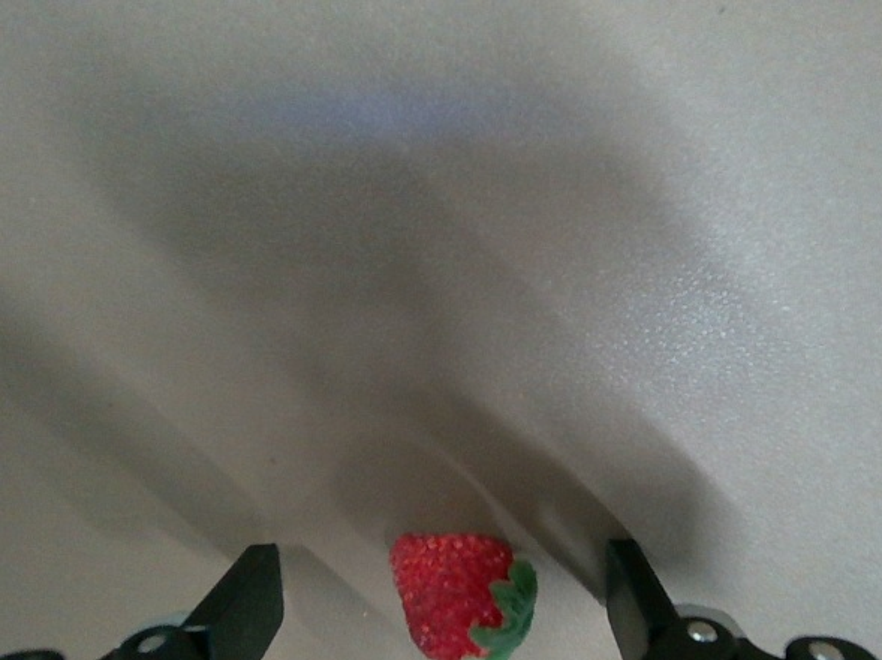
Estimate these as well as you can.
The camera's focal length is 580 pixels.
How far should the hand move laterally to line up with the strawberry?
I'd say 7 millimetres to the right.

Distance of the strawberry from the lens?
The camera is 128 millimetres from the strawberry.

